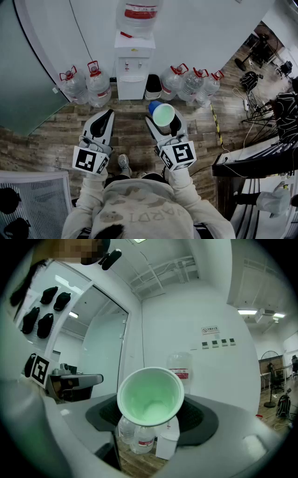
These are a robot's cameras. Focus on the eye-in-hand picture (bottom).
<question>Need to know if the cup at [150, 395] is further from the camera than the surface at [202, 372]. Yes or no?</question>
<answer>no</answer>
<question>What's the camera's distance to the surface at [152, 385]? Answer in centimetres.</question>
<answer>Somewhere near 11.1 centimetres.</answer>
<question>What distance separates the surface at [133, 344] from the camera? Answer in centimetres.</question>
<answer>Approximately 135.8 centimetres.</answer>
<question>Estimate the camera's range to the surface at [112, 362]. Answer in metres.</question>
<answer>1.075 metres or so.</answer>
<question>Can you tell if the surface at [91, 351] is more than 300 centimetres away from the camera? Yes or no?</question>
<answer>no</answer>
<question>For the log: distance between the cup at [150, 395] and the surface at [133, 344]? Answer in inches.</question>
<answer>They're about 52.1 inches apart.</answer>
